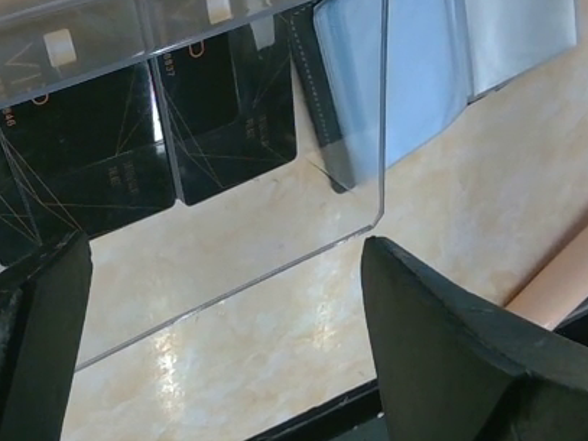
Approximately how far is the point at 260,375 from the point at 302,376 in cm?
3.4

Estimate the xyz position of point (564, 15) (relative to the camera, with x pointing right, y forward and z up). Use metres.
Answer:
(0.131, 0.313, 0.100)

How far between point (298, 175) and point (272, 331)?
94mm

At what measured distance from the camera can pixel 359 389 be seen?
42.9 centimetres

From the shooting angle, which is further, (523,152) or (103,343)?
(523,152)

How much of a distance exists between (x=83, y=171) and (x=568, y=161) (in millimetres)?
328

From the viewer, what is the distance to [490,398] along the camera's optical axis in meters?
0.082

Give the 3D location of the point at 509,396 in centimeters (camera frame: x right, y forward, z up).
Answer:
(2.4, 7.6, -2.0)

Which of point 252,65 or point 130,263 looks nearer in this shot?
point 252,65

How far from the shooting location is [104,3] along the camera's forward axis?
0.194 m

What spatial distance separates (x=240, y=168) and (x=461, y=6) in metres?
0.123

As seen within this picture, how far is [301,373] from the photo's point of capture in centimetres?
37.4

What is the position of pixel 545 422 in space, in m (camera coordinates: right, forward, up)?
(0.025, 0.069, -0.021)

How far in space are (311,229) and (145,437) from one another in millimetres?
138

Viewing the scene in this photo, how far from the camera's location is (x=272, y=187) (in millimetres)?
284

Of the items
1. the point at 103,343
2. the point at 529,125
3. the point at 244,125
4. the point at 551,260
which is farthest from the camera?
the point at 551,260

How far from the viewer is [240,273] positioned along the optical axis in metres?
0.302

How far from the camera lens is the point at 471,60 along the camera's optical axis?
301 mm

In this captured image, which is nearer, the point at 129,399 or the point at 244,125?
the point at 244,125

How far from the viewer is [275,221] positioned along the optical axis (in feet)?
0.975

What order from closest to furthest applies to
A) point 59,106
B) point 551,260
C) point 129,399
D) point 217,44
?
point 59,106, point 217,44, point 129,399, point 551,260

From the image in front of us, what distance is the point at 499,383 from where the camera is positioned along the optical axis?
79 mm
